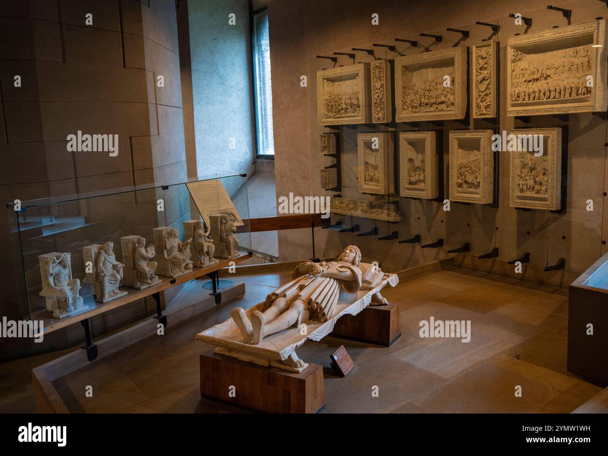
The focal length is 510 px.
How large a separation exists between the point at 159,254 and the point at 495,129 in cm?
441

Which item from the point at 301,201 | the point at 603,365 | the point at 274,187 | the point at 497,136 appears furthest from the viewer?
the point at 274,187

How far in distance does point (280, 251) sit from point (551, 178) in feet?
21.0

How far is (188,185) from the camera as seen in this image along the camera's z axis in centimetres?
594

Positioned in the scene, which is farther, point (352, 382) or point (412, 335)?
point (412, 335)

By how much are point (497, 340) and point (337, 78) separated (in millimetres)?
5134

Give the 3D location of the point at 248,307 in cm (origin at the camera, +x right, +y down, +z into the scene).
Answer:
(-70, 100, 641)

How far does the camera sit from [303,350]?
4816mm

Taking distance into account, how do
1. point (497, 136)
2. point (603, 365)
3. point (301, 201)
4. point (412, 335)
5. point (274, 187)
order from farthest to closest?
point (274, 187) → point (301, 201) → point (497, 136) → point (412, 335) → point (603, 365)

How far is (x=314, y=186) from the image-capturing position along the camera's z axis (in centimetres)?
928

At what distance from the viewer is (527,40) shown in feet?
19.2

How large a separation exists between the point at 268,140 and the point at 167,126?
6.27 metres

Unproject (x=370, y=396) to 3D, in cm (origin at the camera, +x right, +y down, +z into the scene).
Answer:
(52, 131, 396)

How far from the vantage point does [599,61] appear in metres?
5.31

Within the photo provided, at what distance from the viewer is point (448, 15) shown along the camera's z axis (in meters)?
7.28

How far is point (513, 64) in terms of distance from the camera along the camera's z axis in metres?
6.06

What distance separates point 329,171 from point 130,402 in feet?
18.3

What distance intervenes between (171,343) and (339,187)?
4401mm

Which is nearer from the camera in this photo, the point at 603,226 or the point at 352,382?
the point at 352,382

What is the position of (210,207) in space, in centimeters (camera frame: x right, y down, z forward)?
(-113, -24, 616)

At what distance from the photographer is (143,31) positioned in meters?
6.56

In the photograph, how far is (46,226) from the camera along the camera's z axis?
14.5 ft

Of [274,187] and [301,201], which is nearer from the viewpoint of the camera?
[301,201]
